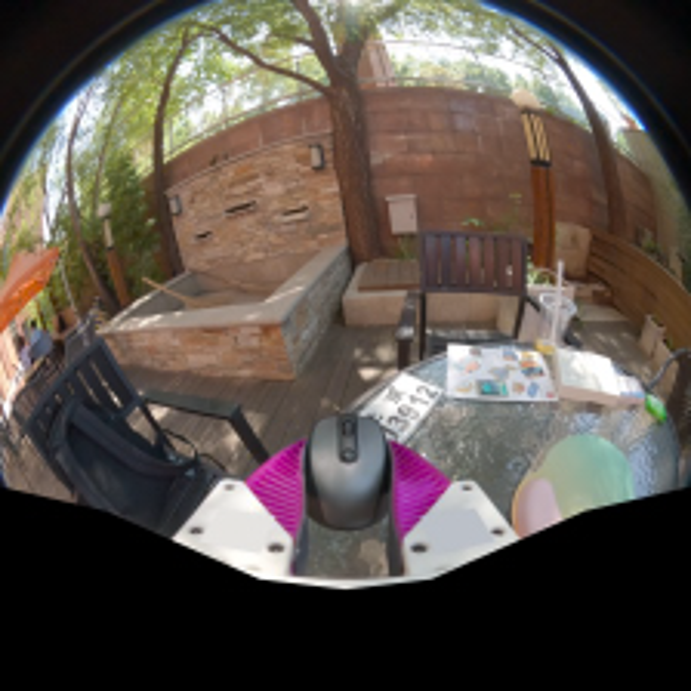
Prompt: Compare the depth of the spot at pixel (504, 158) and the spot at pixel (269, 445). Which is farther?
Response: The spot at pixel (504, 158).

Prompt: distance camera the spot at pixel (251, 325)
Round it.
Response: 1.5 m.

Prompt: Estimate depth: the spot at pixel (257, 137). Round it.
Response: 2.6 m.

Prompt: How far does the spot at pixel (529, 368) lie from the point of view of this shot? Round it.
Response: 0.4 m.

